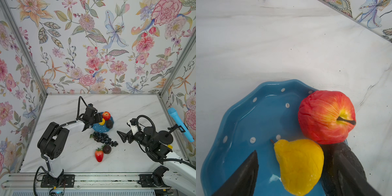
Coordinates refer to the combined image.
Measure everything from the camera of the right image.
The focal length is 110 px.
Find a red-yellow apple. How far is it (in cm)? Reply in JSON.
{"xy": [324, 117], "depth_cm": 11.6}
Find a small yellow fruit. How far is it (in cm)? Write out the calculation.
Position in the image: (298, 166)
Endpoints: (280, 167), (322, 167)
Apparent span = 322 - 280 = 42 px
Actual span ≈ 4.3 cm
Depth = focal length · actual span / apparent span = 110 · 4.3 / 42 = 11.3 cm
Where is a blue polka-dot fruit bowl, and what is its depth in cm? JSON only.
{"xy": [242, 122], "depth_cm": 13.2}
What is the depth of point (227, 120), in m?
0.114
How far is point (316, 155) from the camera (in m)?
0.113
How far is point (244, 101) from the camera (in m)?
0.126
